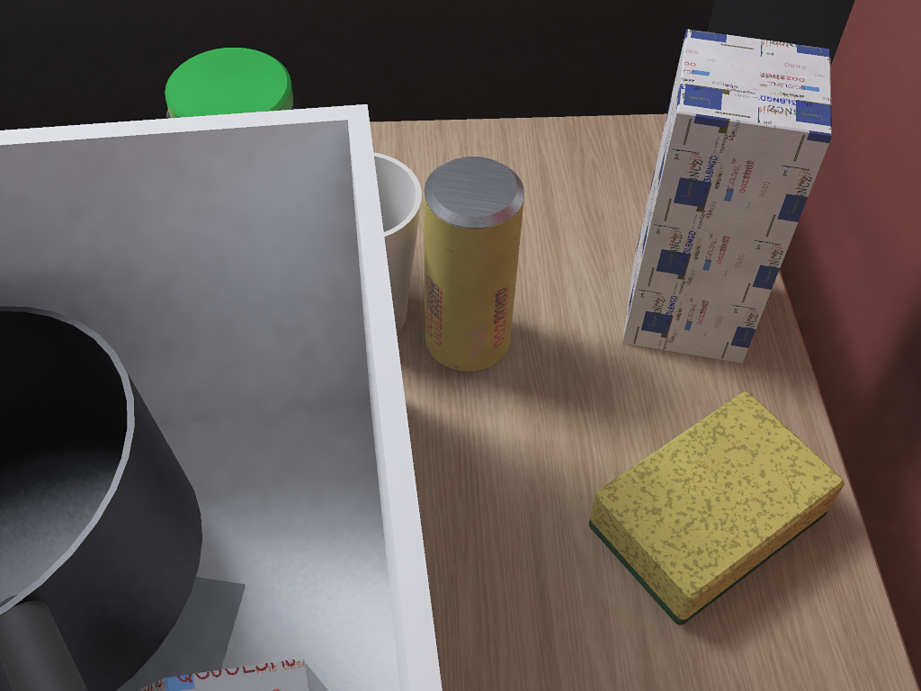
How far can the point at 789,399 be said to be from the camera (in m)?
0.640

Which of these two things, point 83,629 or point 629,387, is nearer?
point 83,629

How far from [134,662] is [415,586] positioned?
200mm

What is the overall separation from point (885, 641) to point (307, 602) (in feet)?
0.987

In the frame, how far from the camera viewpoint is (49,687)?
35.7 cm

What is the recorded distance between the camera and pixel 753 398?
0.596 meters

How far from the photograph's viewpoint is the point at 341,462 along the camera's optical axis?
1.976ft

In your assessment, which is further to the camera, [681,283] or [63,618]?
[681,283]

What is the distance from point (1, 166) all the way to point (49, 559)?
0.612 ft

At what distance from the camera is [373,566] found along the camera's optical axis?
0.564m

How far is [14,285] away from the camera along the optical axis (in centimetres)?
50.7

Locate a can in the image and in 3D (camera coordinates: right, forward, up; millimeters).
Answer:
(470, 261), at (6, 562, 45)

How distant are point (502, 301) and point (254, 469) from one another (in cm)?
16.9

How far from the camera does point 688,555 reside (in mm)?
535

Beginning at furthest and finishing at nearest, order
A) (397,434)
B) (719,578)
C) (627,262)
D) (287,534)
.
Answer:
(627,262) → (287,534) → (719,578) → (397,434)

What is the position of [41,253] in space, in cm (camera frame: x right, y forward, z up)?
(-19.5, 49.3, 4.3)

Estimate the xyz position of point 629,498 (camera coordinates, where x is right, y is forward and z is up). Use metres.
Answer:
(0.088, 0.554, -0.080)

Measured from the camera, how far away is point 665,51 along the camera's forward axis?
0.891 metres
